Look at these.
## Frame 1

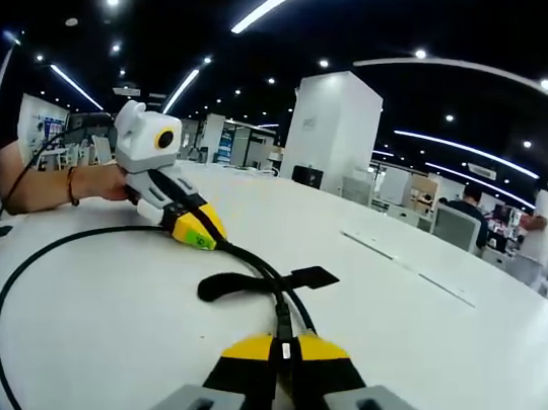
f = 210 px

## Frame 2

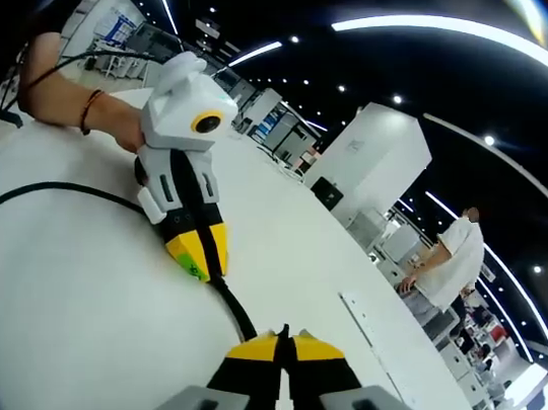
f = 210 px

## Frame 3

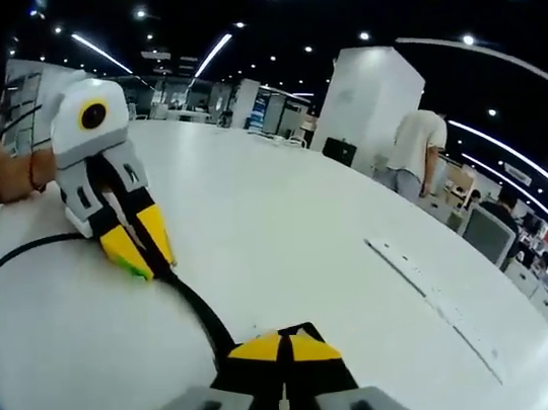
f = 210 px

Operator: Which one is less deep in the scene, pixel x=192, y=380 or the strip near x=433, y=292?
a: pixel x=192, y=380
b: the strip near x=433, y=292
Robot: a
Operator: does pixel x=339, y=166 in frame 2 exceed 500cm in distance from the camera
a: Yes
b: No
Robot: b
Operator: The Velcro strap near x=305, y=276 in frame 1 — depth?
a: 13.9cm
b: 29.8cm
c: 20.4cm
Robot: c
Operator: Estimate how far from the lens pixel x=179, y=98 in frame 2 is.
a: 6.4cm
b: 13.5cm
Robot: b
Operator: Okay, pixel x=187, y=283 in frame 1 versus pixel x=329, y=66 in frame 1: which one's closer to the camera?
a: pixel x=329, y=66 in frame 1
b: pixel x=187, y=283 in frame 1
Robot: b
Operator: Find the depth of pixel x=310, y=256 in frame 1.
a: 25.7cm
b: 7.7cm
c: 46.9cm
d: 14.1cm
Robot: a
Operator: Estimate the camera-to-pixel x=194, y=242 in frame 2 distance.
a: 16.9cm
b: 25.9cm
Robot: a
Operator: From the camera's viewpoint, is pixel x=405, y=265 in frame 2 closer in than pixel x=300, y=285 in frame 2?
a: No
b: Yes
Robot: a
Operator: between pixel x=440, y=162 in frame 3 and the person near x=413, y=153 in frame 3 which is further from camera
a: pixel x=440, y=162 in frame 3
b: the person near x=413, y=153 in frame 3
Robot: a
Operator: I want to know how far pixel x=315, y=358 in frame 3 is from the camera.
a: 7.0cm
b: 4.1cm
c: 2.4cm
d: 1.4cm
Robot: a
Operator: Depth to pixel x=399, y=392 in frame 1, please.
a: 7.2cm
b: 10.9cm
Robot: a
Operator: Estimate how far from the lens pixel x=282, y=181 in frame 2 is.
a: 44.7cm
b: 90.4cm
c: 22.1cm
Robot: b
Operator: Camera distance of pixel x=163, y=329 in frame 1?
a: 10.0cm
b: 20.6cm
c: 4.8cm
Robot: a
